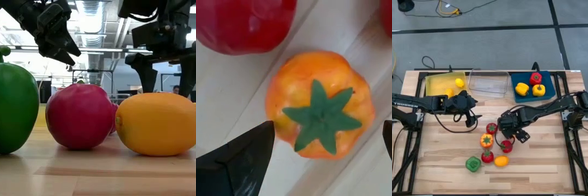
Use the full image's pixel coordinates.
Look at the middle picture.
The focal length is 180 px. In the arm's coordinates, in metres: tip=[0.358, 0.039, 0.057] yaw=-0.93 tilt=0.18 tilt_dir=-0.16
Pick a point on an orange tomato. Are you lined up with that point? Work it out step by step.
Orange tomato: pixel (320, 103)
Where the gripper would land: (329, 129)
Offset right in the picture ≈ -0.006 m
Offset up in the picture ≈ 0.017 m
Picture right, in the arm's axes = (cos(yaw), sin(yaw)) = (cos(-0.93), sin(-0.93)) = (0.598, -0.802)
Picture up, in the arm's axes = (-sin(yaw), cos(yaw)) = (0.802, 0.598)
Move = offset right · picture right + offset up · picture up = -0.006 · (0.598, -0.802) + 0.017 · (0.802, 0.598) = (0.010, 0.015) m
Target = tip + move = (0.358, 0.039) + (0.010, 0.015) = (0.368, 0.054) m
Distance to move = √(0.010² + 0.015²) = 0.018 m
Lined up (within 0.02 m)? 0.018 < 0.02, so yes
